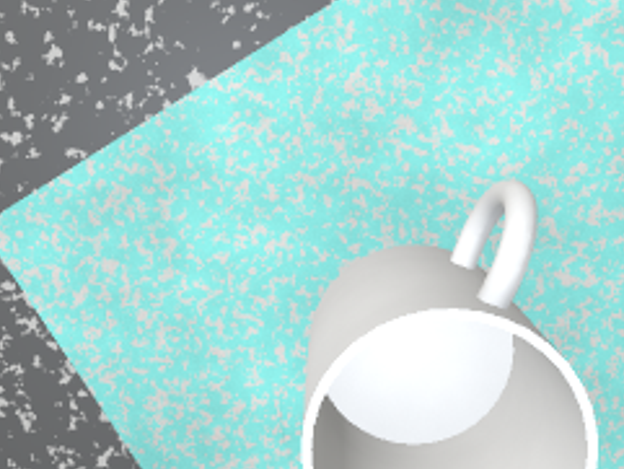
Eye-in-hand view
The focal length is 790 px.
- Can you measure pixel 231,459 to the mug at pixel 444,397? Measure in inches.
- Approximately 3.6 in.
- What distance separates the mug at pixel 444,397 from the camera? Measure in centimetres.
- 32.7 cm.
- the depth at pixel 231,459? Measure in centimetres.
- Pixel 231,459 sits about 33.8 cm away.
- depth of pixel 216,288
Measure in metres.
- It's roughly 0.325 m from the lens.
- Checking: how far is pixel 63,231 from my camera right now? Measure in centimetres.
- Somewhere near 32.2 cm.
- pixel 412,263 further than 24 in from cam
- no
